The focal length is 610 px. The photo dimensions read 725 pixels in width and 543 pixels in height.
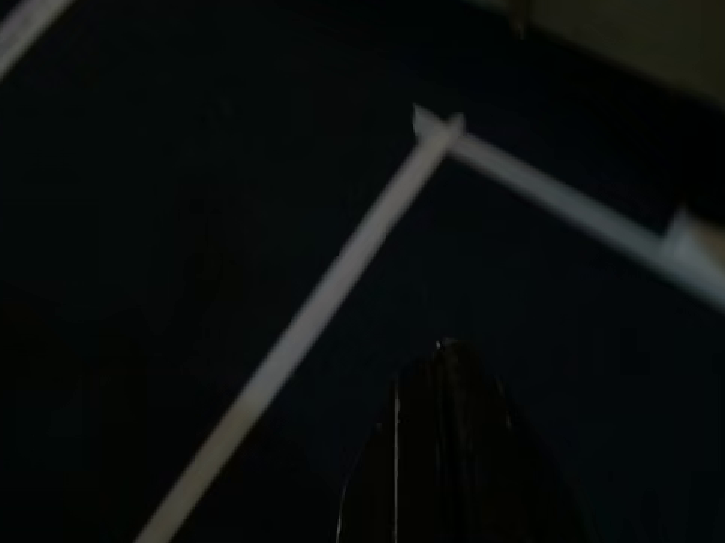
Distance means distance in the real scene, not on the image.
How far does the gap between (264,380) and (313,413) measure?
0.064m

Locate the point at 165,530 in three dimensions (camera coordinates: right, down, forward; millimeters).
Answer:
(-189, 248, 590)

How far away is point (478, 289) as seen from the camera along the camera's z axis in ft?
2.034

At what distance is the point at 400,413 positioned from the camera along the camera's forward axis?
0.290 feet

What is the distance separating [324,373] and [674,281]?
0.362 meters

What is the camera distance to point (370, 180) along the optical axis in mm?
663

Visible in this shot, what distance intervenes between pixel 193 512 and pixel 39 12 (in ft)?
2.424

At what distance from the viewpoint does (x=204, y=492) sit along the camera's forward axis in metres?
0.597

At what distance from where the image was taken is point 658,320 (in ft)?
1.937

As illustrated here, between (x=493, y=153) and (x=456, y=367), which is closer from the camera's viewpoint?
(x=456, y=367)

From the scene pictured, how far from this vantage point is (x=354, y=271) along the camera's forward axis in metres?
0.636

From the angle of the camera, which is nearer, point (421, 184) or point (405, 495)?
point (405, 495)

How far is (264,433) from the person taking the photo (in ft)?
1.983

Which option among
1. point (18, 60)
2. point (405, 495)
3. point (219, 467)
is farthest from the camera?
point (18, 60)

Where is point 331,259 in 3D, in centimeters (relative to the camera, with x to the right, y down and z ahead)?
(-3.4, -1.2, 64.6)

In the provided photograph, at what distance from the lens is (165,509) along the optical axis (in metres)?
0.598

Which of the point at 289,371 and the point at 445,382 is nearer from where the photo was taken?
the point at 445,382

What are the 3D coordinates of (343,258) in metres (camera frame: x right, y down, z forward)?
(-0.021, -0.014, 0.643)

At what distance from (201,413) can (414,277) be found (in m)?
0.255

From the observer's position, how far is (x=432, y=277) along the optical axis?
2.036 feet

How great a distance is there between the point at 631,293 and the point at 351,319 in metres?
0.287

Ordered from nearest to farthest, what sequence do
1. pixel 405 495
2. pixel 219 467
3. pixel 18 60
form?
pixel 405 495, pixel 219 467, pixel 18 60

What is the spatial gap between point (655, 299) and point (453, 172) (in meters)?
0.245
